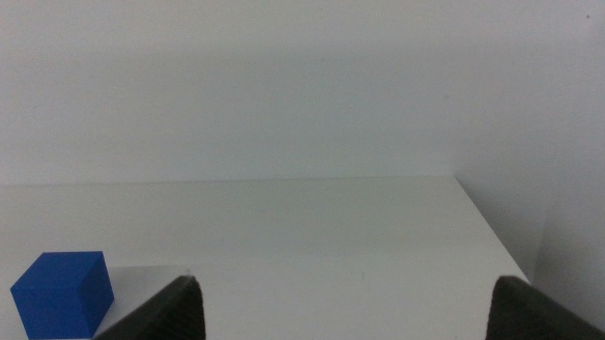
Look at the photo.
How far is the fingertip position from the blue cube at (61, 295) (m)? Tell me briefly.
Straight-line range from the fingertips to the blue cube at (61, 295): 0.309 metres.

